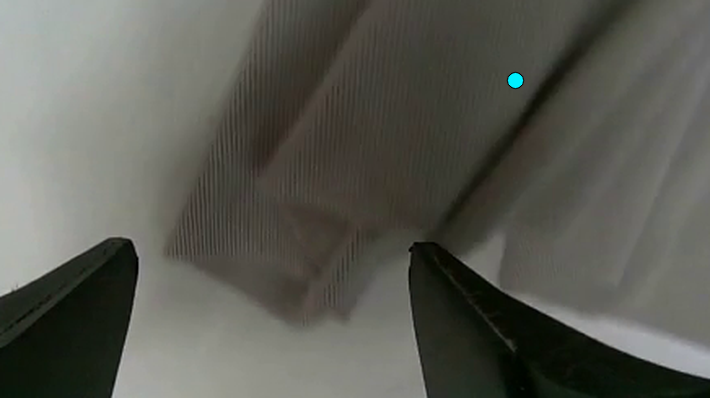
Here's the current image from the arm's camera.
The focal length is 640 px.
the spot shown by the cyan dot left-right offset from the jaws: 5.5 cm right
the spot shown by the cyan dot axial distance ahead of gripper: 2.7 cm
